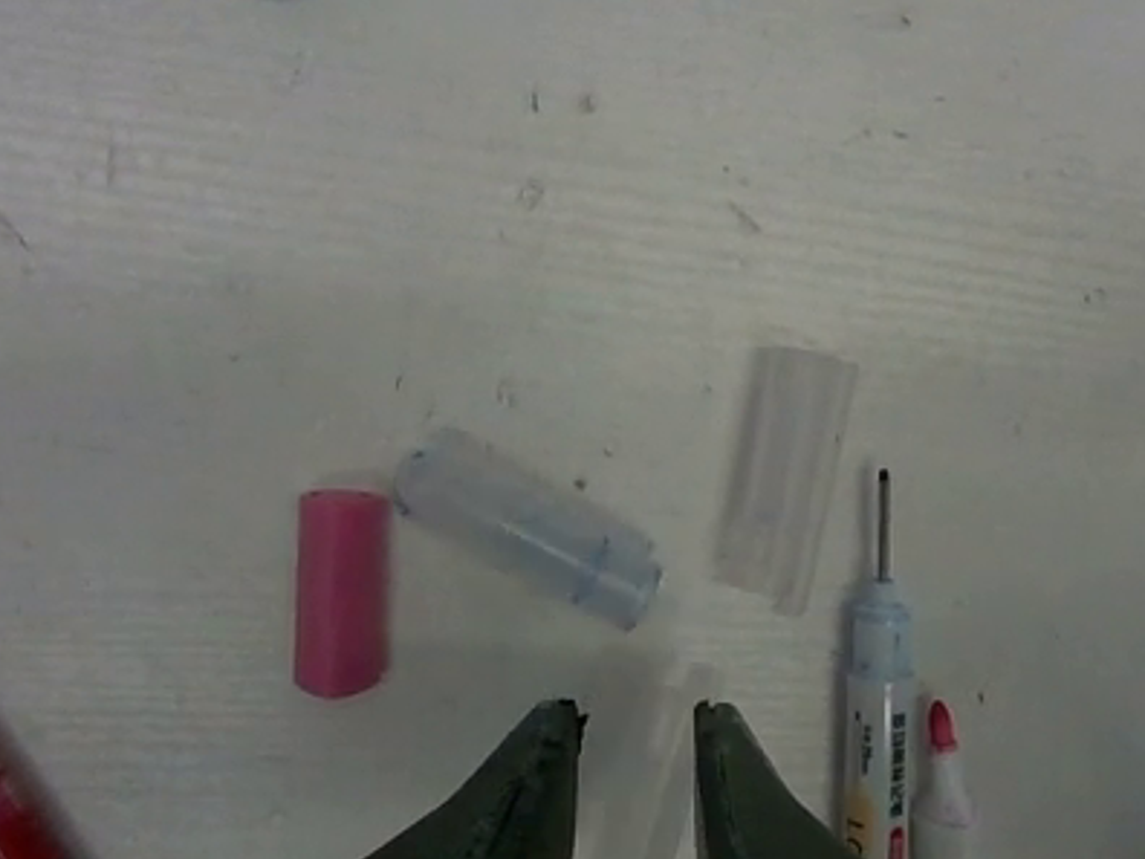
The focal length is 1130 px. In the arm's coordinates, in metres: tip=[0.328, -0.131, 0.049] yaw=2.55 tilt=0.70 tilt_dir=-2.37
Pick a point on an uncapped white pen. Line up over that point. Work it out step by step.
Uncapped white pen: pixel (871, 698)
Going straight down, the gripper lands at: (618, 643)
Error right in the picture ≈ 0.041 m
Error up in the picture ≈ -0.010 m
Picture right, in the arm's axes = (cos(yaw), sin(yaw)) = (cos(2.55), sin(2.55)) = (-0.830, 0.558)
Picture up, in the arm's axes = (-sin(yaw), cos(yaw)) = (-0.558, -0.830)
Move = error right × picture right + error up × picture up = 0.041 × (-0.830, 0.558) + (-0.010) × (-0.558, -0.830) = (-0.028, 0.031) m
Goal = tip + move = (0.328, -0.131) + (-0.028, 0.031) = (0.300, -0.100) m
Distance to move = √((-0.028)² + 0.031²) = 0.042 m
Lined up already (within 0.02 m)? 0.042 ≥ 0.02, so no
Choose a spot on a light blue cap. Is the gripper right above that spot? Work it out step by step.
Light blue cap: pixel (527, 527)
Going straight down, the gripper lands at: (618, 643)
Error right in the picture ≈ -0.015 m
Error up in the picture ≈ 0.020 m
Picture right, in the arm's axes = (cos(yaw), sin(yaw)) = (cos(2.55), sin(2.55)) = (-0.830, 0.558)
Picture up, in the arm's axes = (-sin(yaw), cos(yaw)) = (-0.558, -0.830)
Move = error right × picture right + error up × picture up = -0.015 × (-0.830, 0.558) + 0.020 × (-0.558, -0.830) = (0.001, -0.025) m
Goal = tip + move = (0.328, -0.131) + (0.001, -0.025) = (0.329, -0.156) m
Distance to move = √(0.001² + (-0.025)²) = 0.025 m
Lined up (within 0.02 m)? 0.025 ≥ 0.02, so no
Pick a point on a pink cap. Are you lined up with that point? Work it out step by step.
Pink cap: pixel (342, 591)
Going straight down, the gripper lands at: (618, 643)
Error right in the picture ≈ -0.042 m
Error up in the picture ≈ 0.011 m
Picture right, in the arm's axes = (cos(yaw), sin(yaw)) = (cos(2.55), sin(2.55)) = (-0.830, 0.558)
Picture up, in the arm's axes = (-sin(yaw), cos(yaw)) = (-0.558, -0.830)
Move = error right × picture right + error up × picture up = -0.042 × (-0.830, 0.558) + 0.011 × (-0.558, -0.830) = (0.029, -0.033) m
Goal = tip + move = (0.328, -0.131) + (0.029, -0.033) = (0.357, -0.164) m
Distance to move = √(0.029² + (-0.033)²) = 0.044 m
Lined up (within 0.02 m)? 0.044 ≥ 0.02, so no
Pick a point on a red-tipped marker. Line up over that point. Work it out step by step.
Red-tipped marker: pixel (938, 799)
Going straight down, the gripper lands at: (618, 643)
Error right in the picture ≈ 0.056 m
Error up in the picture ≈ -0.030 m
Picture right, in the arm's axes = (cos(yaw), sin(yaw)) = (cos(2.55), sin(2.55)) = (-0.830, 0.558)
Picture up, in the arm's axes = (-sin(yaw), cos(yaw)) = (-0.558, -0.830)
Move = error right × picture right + error up × picture up = 0.056 × (-0.830, 0.558) + (-0.030) × (-0.558, -0.830) = (-0.030, 0.056) m
Goal = tip + move = (0.328, -0.131) + (-0.030, 0.056) = (0.298, -0.075) m
Distance to move = √((-0.030)² + 0.056²) = 0.064 m
Lined up already (within 0.02 m)? 0.064 ≥ 0.02, so no
